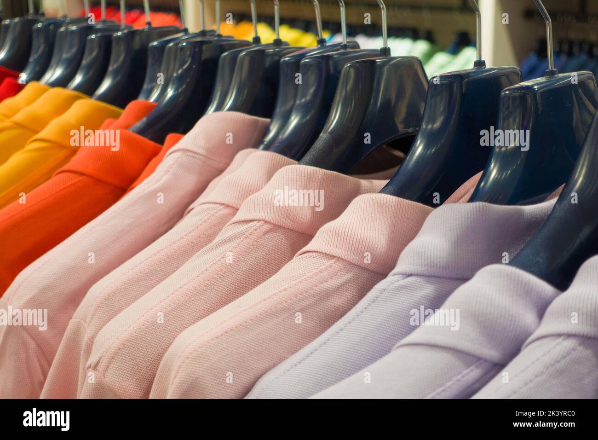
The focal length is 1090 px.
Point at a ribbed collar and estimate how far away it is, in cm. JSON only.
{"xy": [310, 200], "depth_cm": 75.4}
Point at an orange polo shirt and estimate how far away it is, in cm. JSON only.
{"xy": [156, 158], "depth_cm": 92.0}
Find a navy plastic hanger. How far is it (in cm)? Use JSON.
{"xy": [46, 46], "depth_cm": 134.3}
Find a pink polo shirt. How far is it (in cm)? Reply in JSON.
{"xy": [293, 301], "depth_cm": 68.2}
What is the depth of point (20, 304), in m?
0.814
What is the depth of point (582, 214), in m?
0.616
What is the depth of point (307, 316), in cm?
68.3
